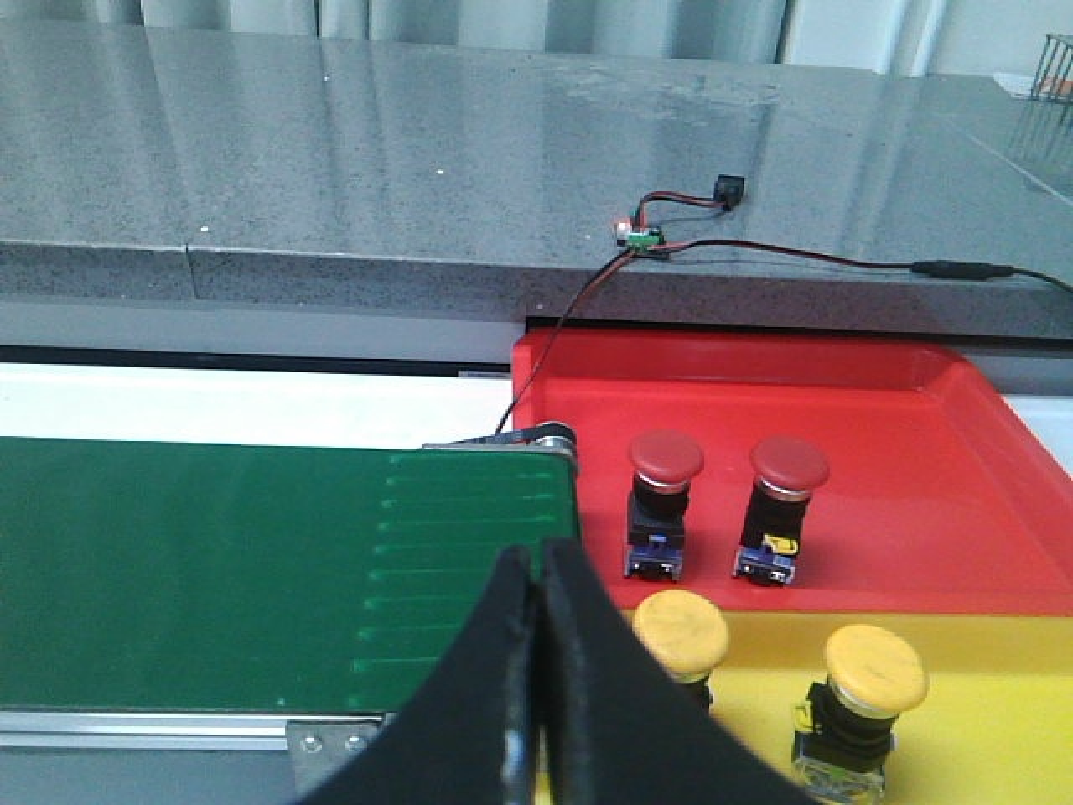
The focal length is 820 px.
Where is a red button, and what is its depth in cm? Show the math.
Location: (788, 462)
Endpoints: (753, 463), (827, 463)
Span in pixels = 827 - 753 = 74 px
Actual span: about 3.6 cm
Distance = focal length * actual span / span in pixels = 820 * 3.6 / 74 = 39.9 cm
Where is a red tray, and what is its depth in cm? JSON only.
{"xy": [941, 512], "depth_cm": 50.6}
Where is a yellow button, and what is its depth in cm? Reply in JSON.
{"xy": [874, 666], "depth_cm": 31.6}
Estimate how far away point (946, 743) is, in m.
0.37
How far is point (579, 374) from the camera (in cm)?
60.0
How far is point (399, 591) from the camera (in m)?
0.34
